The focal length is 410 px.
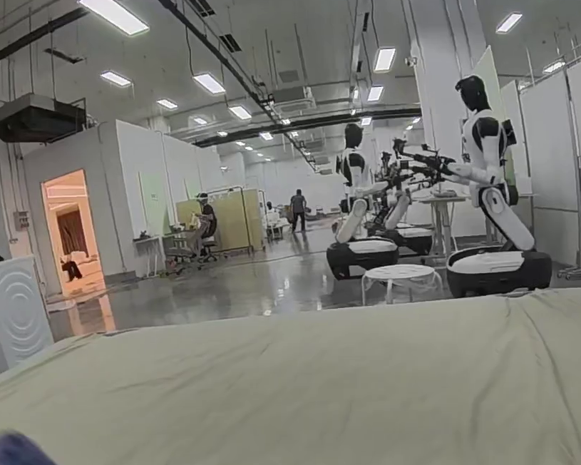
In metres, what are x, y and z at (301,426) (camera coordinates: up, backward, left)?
(-0.257, -0.499, -0.015)

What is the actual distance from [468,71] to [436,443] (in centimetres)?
658.1

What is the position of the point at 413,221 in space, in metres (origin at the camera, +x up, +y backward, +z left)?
(0.197, -5.446, -1.662)

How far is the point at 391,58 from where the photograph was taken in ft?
23.75

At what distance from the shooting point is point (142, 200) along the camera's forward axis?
7.69m

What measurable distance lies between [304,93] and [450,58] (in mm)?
3705

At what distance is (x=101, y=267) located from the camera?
741.4 cm

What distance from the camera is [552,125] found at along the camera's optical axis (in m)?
3.30

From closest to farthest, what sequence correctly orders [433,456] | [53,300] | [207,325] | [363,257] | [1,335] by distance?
[433,456] < [207,325] < [1,335] < [363,257] < [53,300]

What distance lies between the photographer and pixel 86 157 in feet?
23.84

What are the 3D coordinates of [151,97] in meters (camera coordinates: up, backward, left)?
(3.161, -8.677, 3.040)

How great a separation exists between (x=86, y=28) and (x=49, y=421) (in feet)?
27.59

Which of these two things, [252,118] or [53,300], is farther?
[252,118]

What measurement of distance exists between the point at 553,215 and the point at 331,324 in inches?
138.39

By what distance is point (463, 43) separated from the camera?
5743mm

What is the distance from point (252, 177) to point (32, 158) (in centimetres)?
461.0

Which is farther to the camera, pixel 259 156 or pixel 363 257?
pixel 259 156

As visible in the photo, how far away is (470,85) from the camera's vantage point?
253.0 centimetres

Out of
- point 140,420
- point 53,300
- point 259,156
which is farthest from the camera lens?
point 259,156

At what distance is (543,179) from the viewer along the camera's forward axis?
11.866 feet

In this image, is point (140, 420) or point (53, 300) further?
point (53, 300)

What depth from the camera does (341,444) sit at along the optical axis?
1.447 feet

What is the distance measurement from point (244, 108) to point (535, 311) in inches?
335.60
